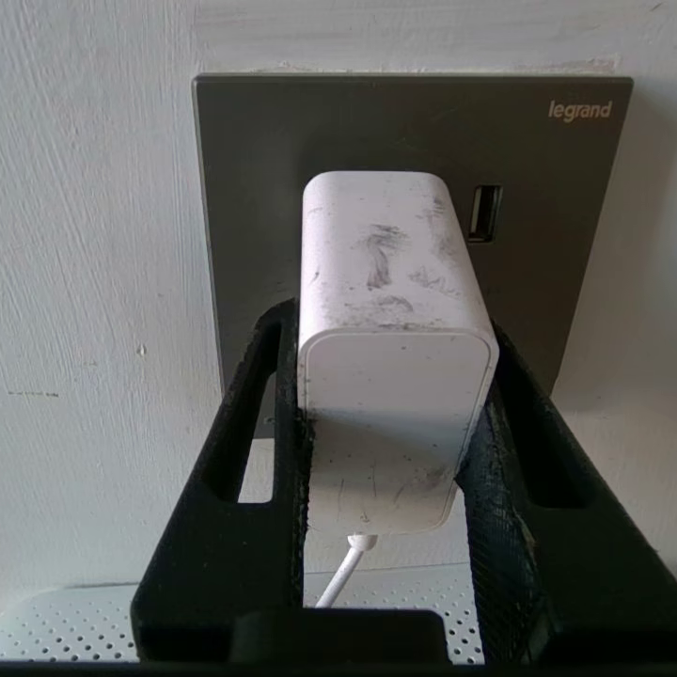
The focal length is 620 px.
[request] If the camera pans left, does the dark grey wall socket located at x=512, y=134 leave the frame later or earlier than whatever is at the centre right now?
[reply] earlier
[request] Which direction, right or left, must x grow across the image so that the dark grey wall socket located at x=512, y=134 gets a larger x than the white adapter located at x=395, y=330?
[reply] right
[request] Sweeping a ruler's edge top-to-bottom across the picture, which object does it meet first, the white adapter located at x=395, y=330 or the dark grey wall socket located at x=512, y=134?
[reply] the dark grey wall socket
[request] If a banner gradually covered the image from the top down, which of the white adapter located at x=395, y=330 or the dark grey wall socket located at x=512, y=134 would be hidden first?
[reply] the dark grey wall socket
